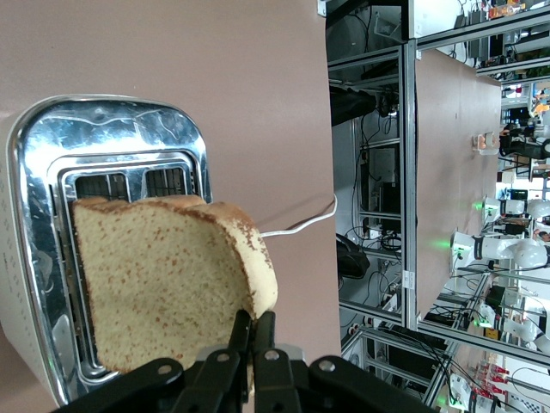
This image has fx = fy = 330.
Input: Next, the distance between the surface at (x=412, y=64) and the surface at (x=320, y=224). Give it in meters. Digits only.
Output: 0.83
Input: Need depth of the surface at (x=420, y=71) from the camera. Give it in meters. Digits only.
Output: 1.28
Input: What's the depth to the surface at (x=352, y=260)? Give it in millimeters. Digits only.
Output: 1559
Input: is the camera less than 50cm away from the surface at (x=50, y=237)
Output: Yes.
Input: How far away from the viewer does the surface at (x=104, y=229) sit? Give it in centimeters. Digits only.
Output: 20
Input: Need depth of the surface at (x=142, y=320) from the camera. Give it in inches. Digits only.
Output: 8
